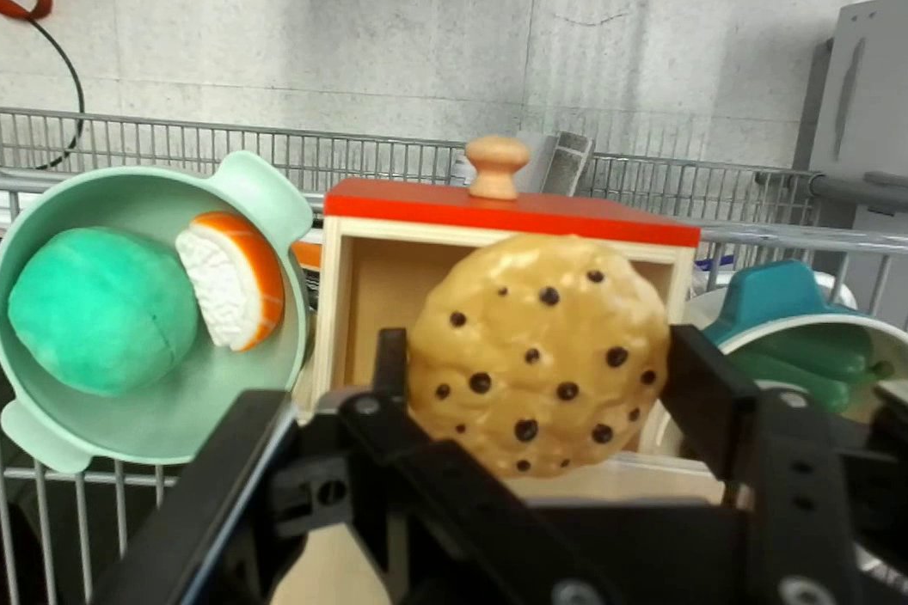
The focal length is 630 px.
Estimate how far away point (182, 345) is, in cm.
24.8
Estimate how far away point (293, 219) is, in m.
0.228
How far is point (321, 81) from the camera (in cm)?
93.0
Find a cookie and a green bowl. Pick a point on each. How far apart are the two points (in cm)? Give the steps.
Cookie: pixel (540, 365), depth ≈ 15.4 cm
Green bowl: pixel (158, 446), depth ≈ 25.8 cm
Difference in the image plane ≈ 14.5 cm
Depth difference = 25.8 − 15.4 = 10.4 cm
Total distance = √(difference in the image plane² + depth difference²) = √(14.5² + 10.4²) = 17.8 cm
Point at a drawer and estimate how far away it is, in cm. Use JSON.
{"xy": [412, 204], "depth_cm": 18.6}
